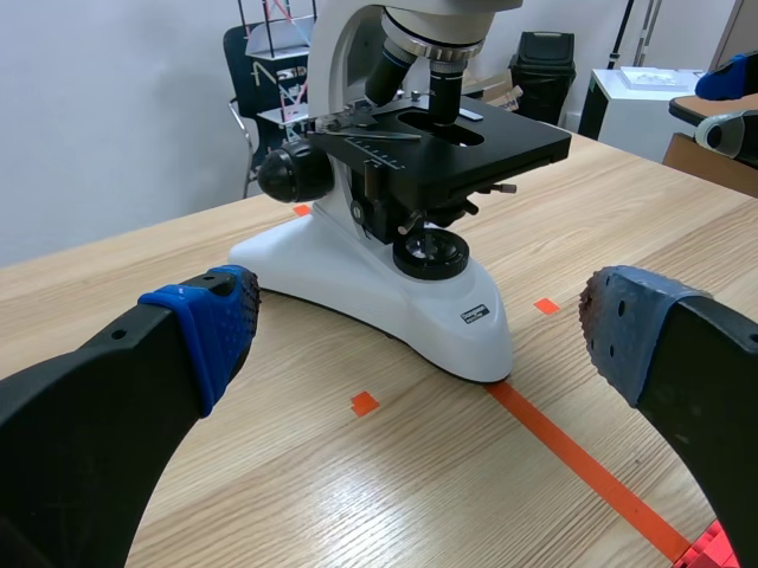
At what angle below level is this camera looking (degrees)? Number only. 38
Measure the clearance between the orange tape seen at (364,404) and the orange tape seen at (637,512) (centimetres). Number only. 9.1
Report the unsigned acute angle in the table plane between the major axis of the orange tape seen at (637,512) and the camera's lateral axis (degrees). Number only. 56
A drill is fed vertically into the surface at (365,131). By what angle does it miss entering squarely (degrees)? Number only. 3
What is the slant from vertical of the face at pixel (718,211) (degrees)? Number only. 90
